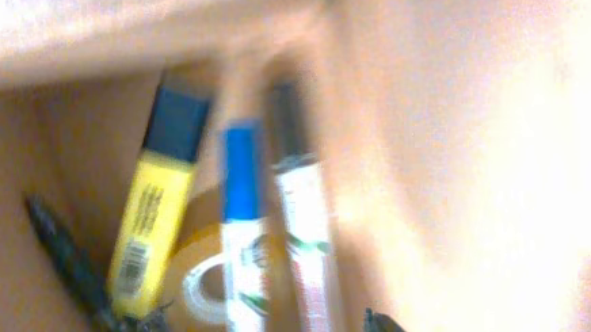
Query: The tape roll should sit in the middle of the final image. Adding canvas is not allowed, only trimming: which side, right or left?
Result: right
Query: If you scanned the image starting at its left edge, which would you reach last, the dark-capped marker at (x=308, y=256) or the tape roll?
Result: the dark-capped marker
